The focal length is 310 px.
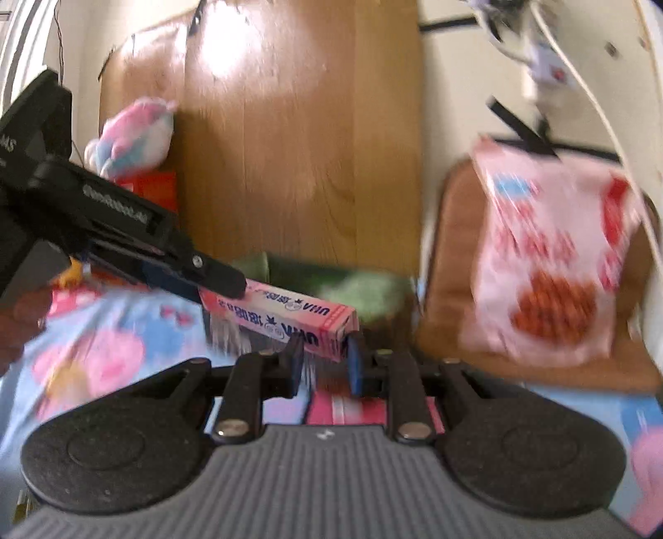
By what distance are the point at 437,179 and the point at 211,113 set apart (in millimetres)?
370

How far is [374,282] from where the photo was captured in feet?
1.108

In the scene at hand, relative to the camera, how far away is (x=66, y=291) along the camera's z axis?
16.99 inches

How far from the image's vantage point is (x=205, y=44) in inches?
16.13

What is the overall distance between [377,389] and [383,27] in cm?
42.0

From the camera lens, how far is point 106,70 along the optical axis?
0.500m

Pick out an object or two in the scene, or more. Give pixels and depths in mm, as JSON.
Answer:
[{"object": "pink candy box", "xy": [286, 317], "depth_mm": 147}, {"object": "wooden board", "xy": [298, 145], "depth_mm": 406}, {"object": "large pink snack bag", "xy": [555, 265], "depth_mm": 244}, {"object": "plush toy", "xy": [132, 137], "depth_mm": 381}, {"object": "brown chair", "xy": [448, 265], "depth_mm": 384}]

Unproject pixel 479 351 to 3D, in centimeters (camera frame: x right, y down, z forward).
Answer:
(17.1, 9.3, 29.9)

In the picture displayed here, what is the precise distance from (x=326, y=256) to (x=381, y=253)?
81 mm

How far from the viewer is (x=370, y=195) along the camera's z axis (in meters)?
0.397

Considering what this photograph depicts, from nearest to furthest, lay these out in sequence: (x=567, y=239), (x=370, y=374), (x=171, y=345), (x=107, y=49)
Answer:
(x=370, y=374) → (x=567, y=239) → (x=171, y=345) → (x=107, y=49)

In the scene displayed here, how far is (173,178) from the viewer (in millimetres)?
478

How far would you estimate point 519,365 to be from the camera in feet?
0.867

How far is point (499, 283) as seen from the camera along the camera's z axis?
287 millimetres

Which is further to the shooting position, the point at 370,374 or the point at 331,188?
the point at 331,188

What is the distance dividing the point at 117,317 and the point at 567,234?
562mm

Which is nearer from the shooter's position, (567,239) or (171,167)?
(567,239)

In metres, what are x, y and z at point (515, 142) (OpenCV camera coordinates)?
(0.243, -0.157, 0.312)
